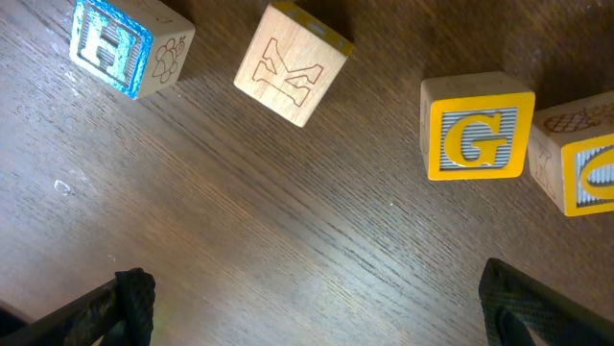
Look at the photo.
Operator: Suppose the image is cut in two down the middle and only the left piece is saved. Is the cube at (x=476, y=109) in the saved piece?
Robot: No.
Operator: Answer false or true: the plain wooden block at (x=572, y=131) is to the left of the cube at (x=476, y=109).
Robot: False.
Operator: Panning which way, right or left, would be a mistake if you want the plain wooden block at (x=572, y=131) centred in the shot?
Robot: Left.
